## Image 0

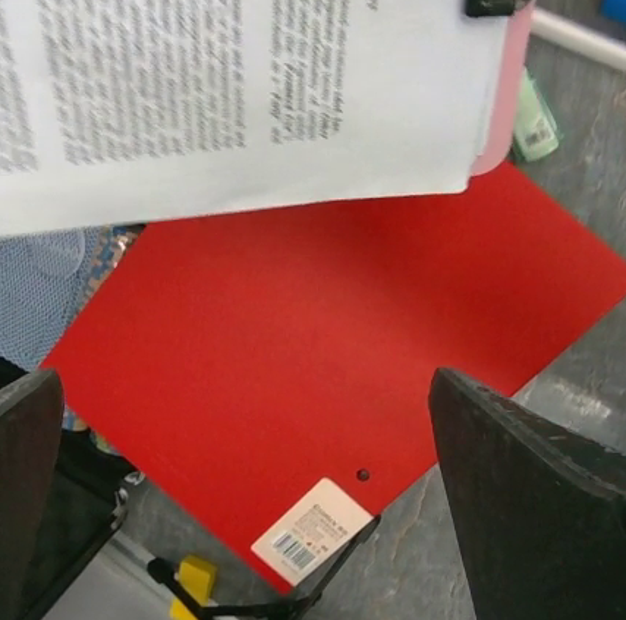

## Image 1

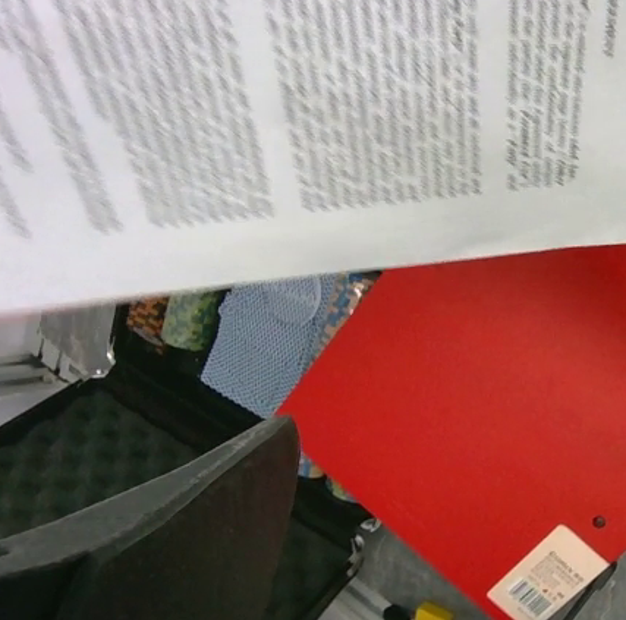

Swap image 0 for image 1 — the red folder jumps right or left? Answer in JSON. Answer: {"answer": "right"}
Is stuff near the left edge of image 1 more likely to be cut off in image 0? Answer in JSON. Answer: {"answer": "yes"}
